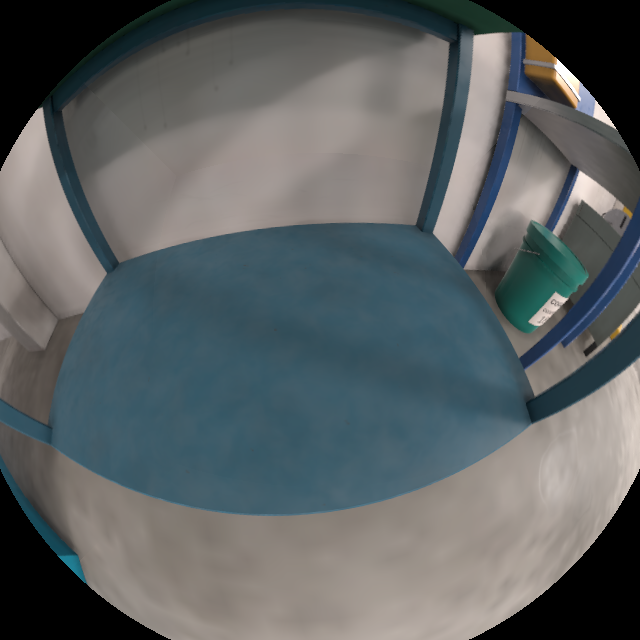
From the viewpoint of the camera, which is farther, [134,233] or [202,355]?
[134,233]

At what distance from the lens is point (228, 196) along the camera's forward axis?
44.4 centimetres

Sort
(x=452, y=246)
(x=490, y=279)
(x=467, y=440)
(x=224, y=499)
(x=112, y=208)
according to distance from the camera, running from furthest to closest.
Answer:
(x=490, y=279) → (x=452, y=246) → (x=112, y=208) → (x=467, y=440) → (x=224, y=499)

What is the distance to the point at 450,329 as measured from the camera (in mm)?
295

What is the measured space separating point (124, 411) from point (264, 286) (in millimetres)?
309

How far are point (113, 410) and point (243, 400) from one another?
9.14 inches

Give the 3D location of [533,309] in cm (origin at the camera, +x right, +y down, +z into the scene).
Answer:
(75.4, -3.7, 47.9)

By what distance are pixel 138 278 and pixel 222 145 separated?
0.37 m

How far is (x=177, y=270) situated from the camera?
0.38 metres

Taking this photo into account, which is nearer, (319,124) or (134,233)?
(319,124)

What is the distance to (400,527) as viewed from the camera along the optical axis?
0.27 metres

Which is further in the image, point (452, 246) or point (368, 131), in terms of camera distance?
point (452, 246)

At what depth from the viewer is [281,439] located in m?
0.20

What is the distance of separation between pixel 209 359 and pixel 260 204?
1.368ft

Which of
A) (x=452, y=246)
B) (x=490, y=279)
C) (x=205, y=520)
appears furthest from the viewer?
(x=490, y=279)

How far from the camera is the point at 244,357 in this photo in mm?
265

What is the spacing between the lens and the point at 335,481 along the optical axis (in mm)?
177

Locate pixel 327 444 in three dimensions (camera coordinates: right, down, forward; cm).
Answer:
(0.8, 13.4, 20.2)

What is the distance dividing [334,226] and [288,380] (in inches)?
14.88

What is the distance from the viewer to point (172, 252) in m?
0.42

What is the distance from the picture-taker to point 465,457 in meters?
0.18

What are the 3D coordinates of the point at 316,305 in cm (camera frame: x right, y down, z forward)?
(-0.5, -2.2, 32.0)

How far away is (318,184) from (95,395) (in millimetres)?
658
